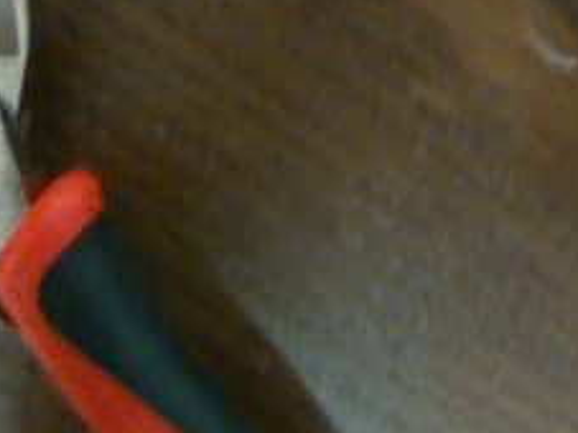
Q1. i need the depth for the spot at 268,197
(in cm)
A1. 8.8 cm

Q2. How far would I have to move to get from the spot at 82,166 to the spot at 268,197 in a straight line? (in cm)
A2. 1.9 cm

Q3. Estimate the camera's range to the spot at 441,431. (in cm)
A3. 9.7 cm

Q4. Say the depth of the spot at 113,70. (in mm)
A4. 84 mm

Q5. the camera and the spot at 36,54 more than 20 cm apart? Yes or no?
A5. no

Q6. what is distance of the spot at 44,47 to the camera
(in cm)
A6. 8.3 cm

